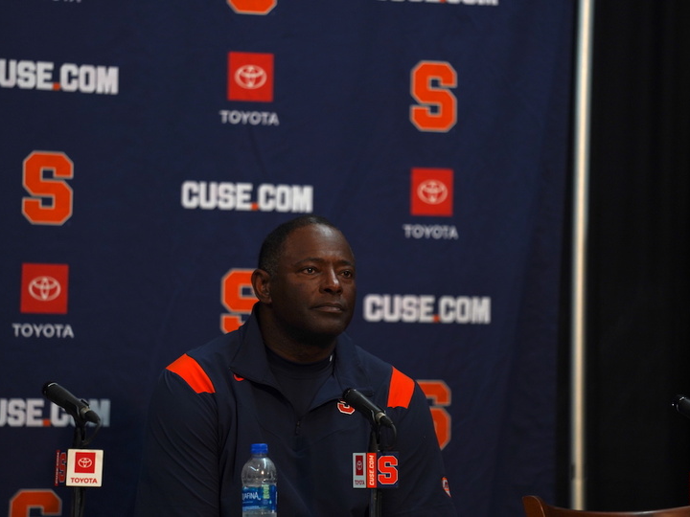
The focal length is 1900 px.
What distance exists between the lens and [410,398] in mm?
5910

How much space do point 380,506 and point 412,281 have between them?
231 centimetres

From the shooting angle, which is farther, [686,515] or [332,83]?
[332,83]

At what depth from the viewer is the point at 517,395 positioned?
7.36 meters

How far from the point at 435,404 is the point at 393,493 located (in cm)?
164

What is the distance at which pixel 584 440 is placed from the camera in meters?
7.46

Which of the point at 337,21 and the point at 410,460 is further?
the point at 337,21

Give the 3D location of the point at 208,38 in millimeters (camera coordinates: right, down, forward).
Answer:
(-515, -830, 7188)

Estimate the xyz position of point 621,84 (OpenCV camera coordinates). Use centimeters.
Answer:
(112, -70, 771)

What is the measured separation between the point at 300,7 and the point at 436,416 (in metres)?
1.66

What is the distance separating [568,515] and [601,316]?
1.91 metres

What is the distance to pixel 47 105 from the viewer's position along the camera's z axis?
6974 millimetres

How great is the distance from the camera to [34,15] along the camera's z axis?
7.00m

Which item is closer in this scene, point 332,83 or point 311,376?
point 311,376

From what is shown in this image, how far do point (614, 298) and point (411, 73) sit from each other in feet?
4.03

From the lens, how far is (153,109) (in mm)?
7091

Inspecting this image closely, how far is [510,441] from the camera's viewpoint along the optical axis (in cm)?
732

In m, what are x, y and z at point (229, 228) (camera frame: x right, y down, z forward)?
(-0.43, -0.11, 7.12)

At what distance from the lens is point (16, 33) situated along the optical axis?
22.8 ft

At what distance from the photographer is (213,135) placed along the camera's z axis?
281 inches

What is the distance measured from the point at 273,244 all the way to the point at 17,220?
1269 mm
